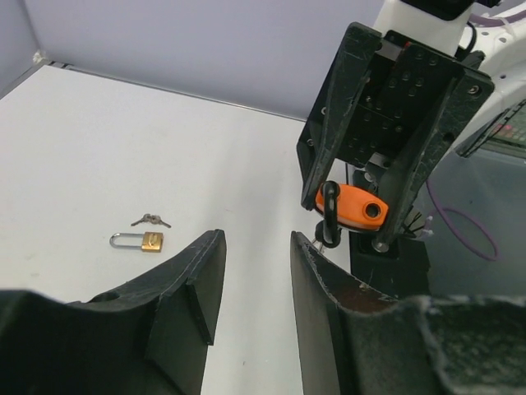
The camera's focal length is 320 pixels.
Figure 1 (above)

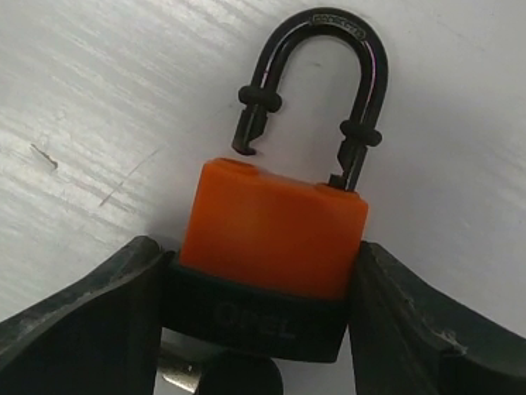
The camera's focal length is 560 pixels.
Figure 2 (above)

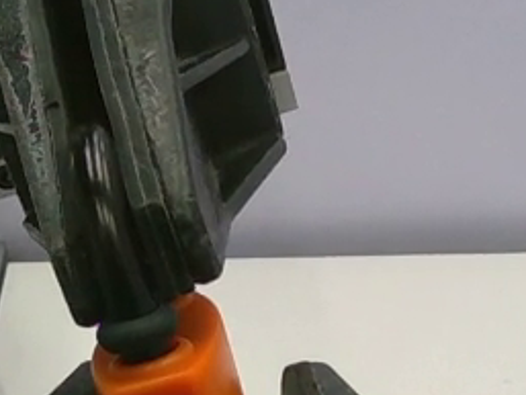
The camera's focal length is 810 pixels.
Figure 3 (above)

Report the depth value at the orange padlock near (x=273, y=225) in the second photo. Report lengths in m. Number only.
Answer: 0.130
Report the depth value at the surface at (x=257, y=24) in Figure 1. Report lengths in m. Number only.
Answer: 0.657
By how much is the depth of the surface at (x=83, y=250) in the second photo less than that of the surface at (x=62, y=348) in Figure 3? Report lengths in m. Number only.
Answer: 0.550
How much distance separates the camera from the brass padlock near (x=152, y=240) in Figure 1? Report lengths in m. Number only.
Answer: 0.472
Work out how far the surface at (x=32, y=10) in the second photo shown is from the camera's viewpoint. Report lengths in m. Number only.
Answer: 0.137
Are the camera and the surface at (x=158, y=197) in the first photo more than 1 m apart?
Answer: no
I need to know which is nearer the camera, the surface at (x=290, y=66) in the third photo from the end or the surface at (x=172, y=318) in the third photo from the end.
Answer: surface at (x=172, y=318) in the third photo from the end
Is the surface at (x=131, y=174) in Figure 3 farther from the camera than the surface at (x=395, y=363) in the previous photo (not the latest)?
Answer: yes
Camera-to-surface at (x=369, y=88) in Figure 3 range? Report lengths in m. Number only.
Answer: 0.802
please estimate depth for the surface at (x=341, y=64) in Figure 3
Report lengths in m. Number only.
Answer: 0.786
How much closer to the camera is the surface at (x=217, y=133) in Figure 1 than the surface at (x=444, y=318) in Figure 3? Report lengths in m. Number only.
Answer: 0.104
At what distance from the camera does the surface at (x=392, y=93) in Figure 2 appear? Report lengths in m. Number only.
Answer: 0.143
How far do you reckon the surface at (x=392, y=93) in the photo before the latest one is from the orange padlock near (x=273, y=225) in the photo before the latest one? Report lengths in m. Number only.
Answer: 0.047
